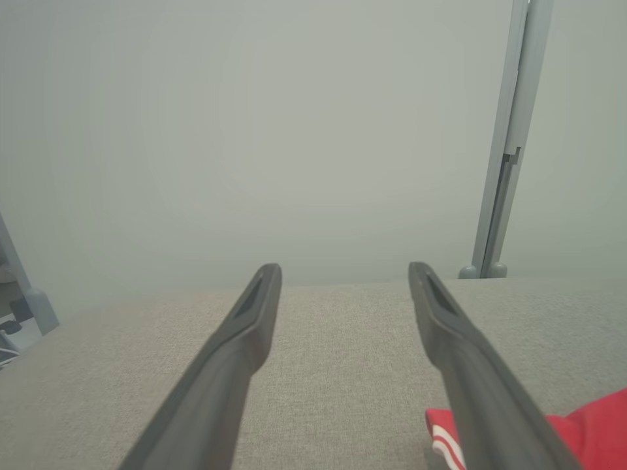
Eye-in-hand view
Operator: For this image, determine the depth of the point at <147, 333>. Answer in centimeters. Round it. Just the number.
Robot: 35
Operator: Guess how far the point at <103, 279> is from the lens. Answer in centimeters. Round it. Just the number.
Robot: 71
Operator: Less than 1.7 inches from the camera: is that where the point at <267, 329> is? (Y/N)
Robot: N.
